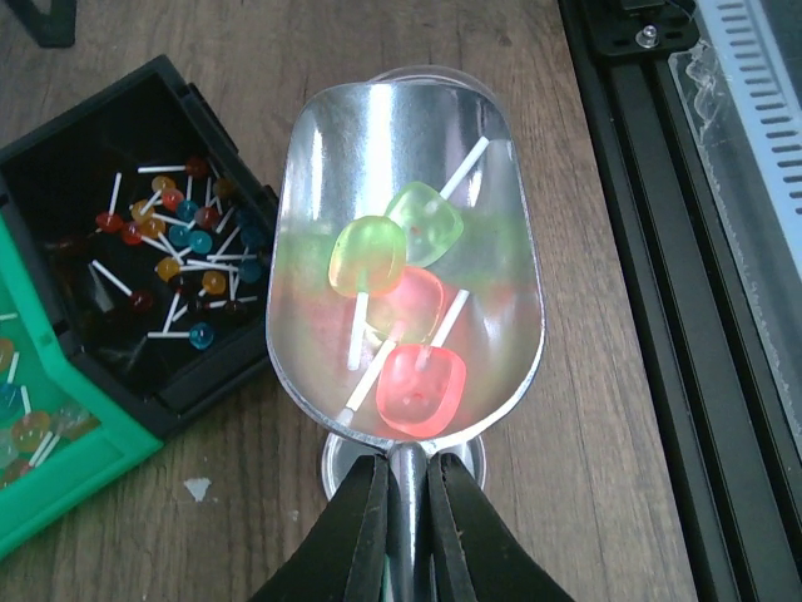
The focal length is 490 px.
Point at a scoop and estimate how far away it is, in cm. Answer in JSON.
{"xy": [371, 138], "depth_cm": 13.4}
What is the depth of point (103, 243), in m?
0.331
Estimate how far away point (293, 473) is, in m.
0.275
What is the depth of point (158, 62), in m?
0.280
